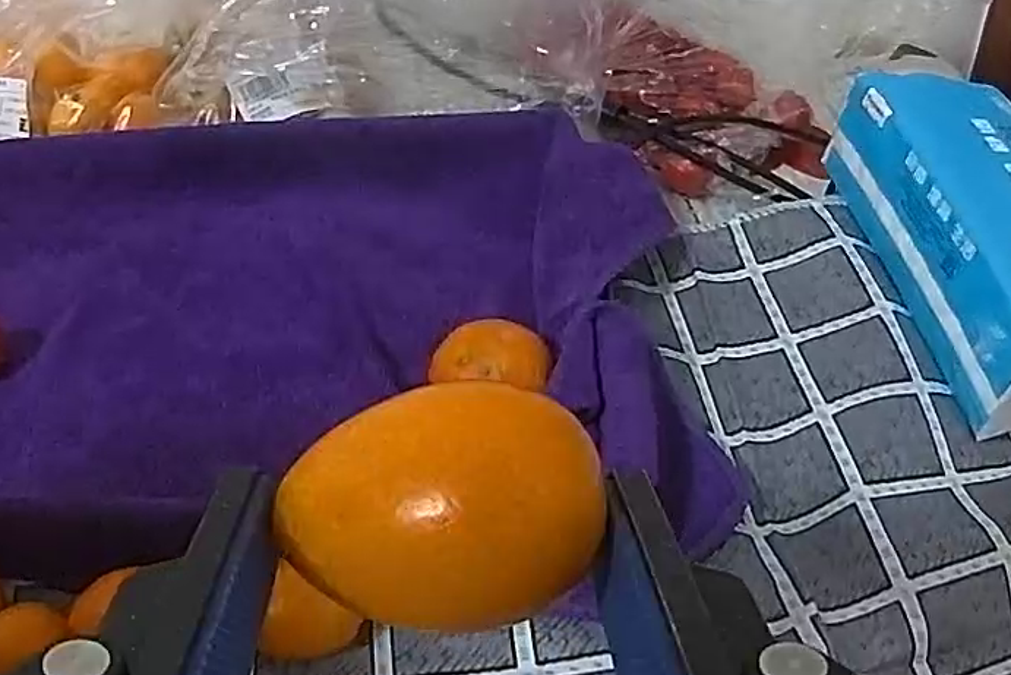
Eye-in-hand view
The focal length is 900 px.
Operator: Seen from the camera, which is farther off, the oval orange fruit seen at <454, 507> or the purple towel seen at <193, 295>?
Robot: The purple towel is further.
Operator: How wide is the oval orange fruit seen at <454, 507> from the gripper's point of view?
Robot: It measures about 40 millimetres.
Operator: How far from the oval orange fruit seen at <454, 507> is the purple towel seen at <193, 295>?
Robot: The distance is about 290 millimetres.
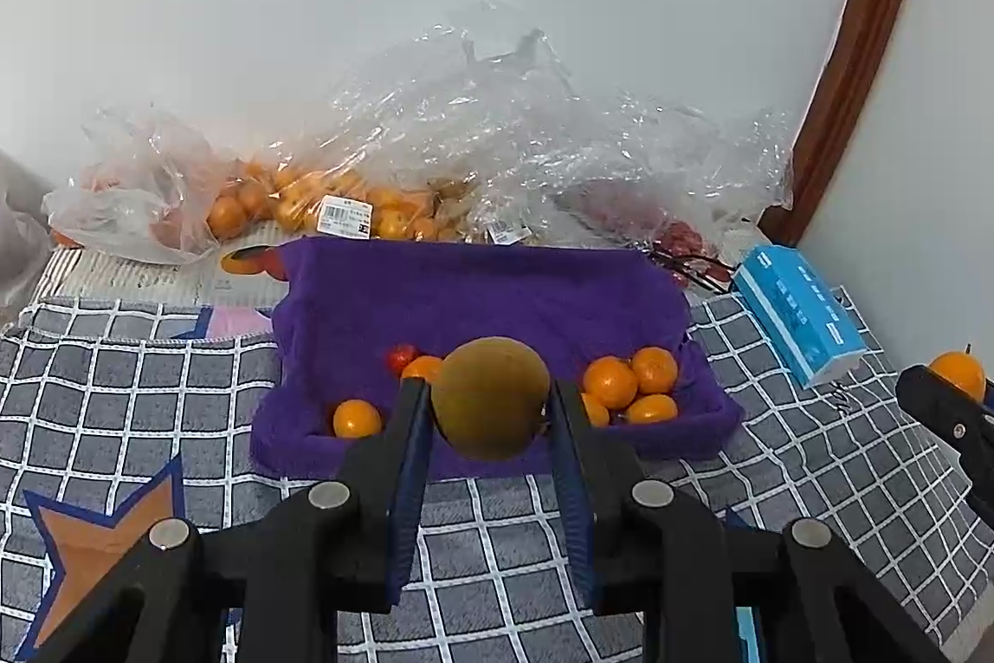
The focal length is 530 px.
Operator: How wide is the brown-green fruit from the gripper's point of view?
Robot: It measures about 25 millimetres.
